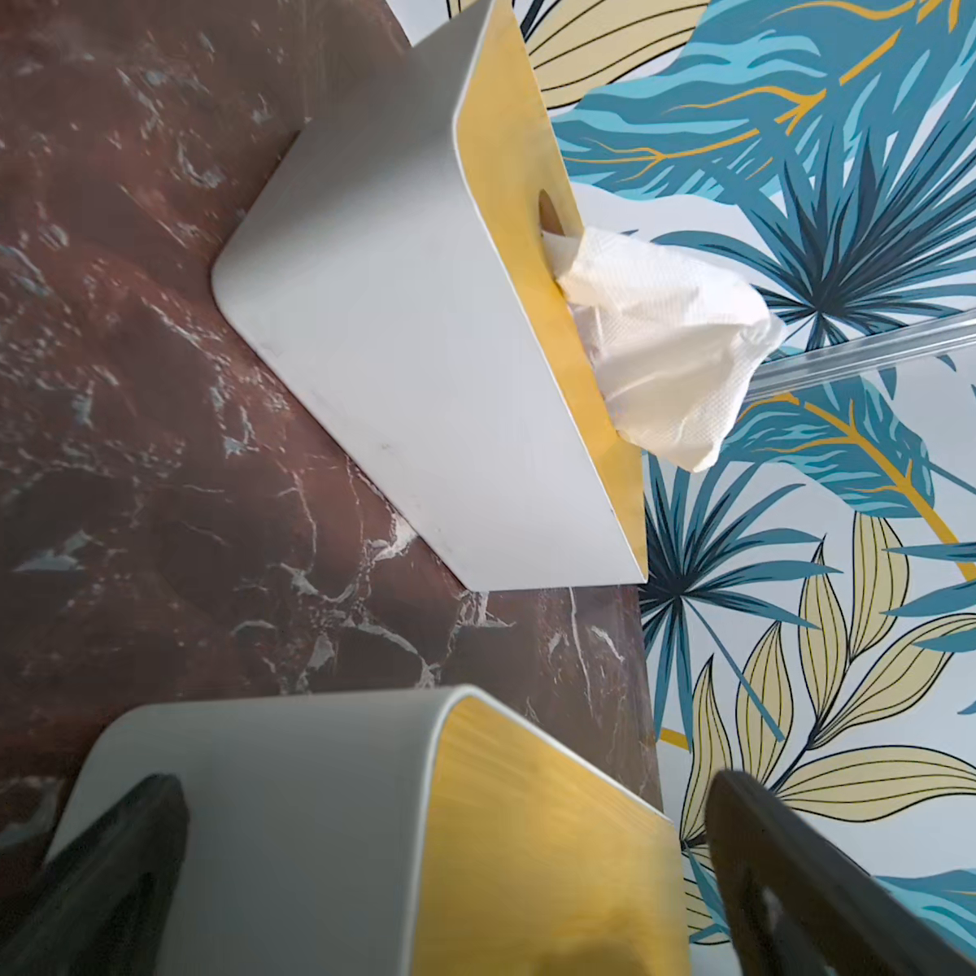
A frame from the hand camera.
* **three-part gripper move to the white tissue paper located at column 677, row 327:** Right: 86 mm; up: 46 mm; forward: 144 mm.
